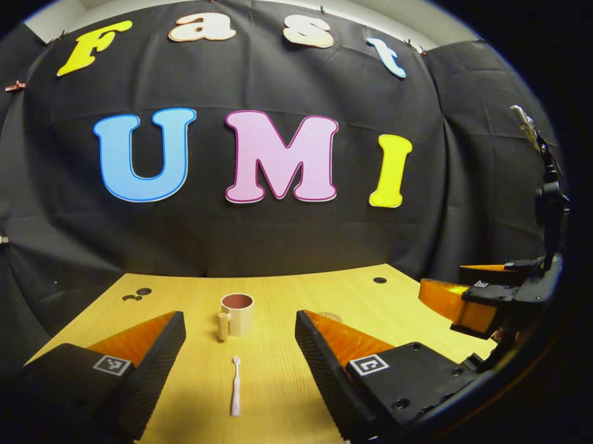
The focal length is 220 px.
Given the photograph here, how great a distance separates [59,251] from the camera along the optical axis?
39.9 cm

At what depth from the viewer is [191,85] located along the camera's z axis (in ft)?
1.58

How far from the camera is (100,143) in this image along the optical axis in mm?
423

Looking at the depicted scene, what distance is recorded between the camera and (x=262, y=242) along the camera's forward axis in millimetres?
710

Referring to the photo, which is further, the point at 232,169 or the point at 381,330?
the point at 232,169

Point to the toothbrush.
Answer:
(236, 384)

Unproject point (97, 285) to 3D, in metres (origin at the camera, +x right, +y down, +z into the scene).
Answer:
(-0.700, 0.285, 0.518)

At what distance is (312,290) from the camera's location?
0.70 m

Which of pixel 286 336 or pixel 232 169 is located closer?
pixel 286 336

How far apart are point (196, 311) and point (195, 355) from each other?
18.3 cm

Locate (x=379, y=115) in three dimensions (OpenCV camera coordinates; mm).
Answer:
(342, -435, 694)

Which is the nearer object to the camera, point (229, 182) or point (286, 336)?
point (286, 336)

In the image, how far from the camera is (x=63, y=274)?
404 millimetres

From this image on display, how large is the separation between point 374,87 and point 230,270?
952 mm

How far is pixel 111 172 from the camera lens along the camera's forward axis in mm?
468

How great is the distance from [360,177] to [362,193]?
0.06 meters

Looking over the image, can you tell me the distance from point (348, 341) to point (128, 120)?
74.6cm

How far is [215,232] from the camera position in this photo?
653 millimetres
